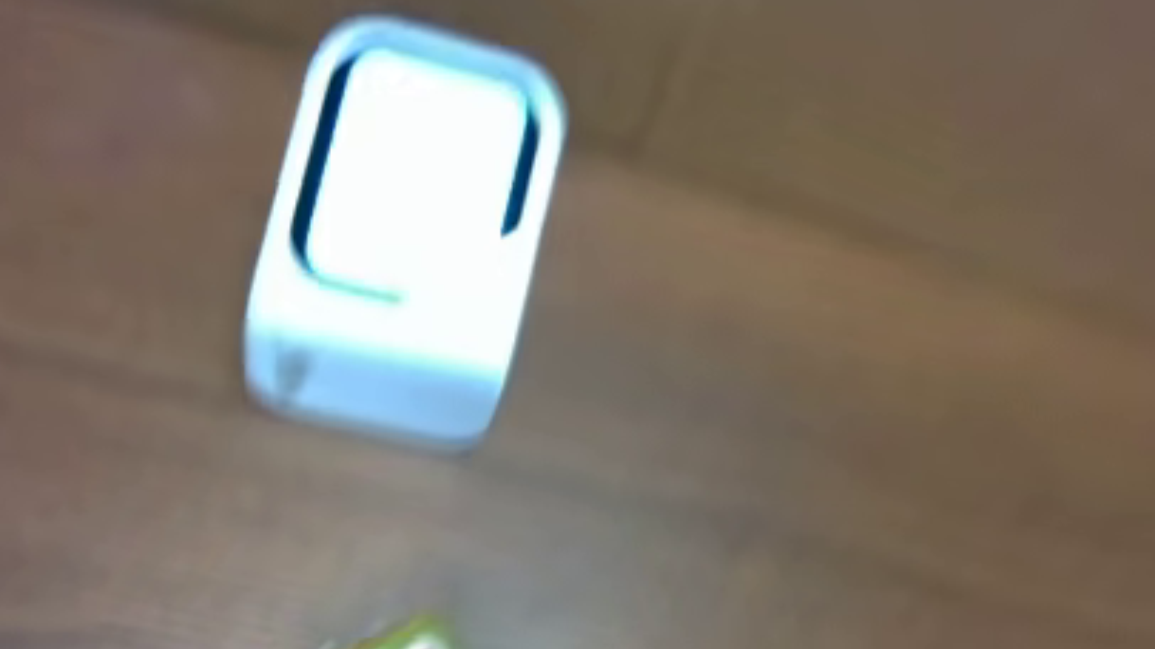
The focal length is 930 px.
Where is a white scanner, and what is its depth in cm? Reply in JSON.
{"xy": [394, 223], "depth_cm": 31.1}
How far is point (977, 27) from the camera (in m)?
0.352
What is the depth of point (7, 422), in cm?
32.6
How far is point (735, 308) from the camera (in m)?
0.417
